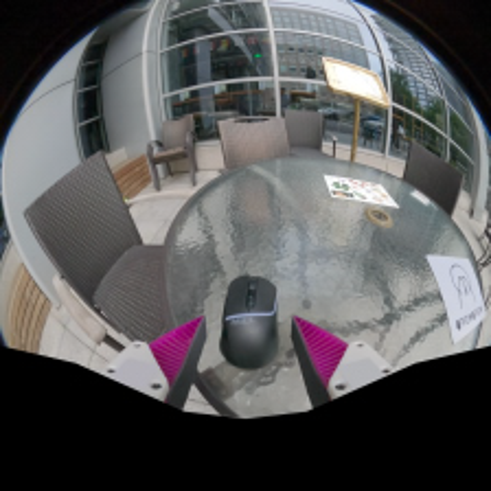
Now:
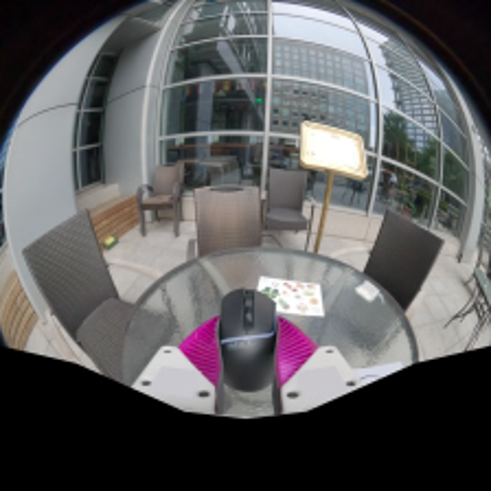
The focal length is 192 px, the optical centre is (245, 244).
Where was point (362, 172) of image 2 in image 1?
[385, 101]
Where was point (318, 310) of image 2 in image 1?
[391, 201]
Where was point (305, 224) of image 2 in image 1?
hidden
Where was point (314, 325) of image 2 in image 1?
[396, 214]
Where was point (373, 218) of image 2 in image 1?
[390, 160]
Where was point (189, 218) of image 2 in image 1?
[204, 167]
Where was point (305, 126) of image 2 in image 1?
[325, 60]
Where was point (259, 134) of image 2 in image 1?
[268, 79]
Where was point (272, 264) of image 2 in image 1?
[329, 167]
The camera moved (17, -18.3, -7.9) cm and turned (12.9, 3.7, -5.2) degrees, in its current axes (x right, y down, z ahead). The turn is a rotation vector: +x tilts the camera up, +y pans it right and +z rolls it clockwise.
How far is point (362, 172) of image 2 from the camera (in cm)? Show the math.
Match in image 1: (385, 101)
Lens distortion: too large to triangulate
Depth by eye: about 93.6 cm
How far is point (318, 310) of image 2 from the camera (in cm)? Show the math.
Match in image 1: (391, 201)
Lens distortion: too large to triangulate
Depth by eye: about 53.3 cm
